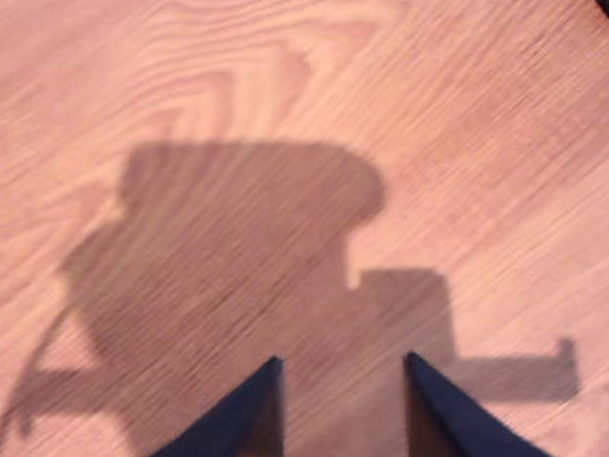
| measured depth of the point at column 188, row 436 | 97 mm |
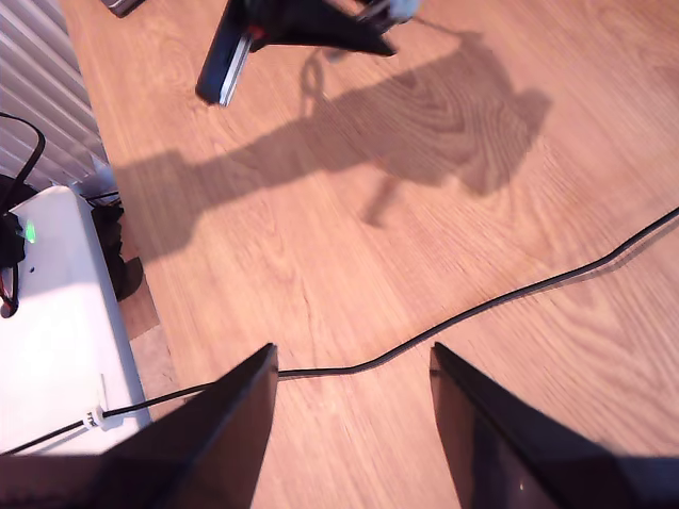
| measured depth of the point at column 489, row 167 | 372 mm |
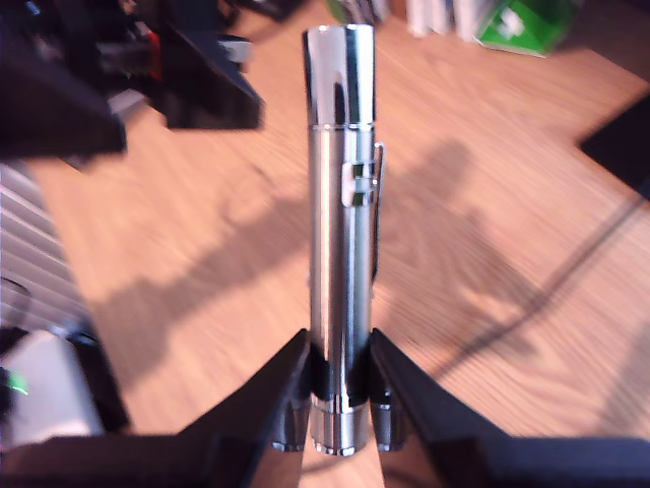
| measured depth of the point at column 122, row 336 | 455 mm |
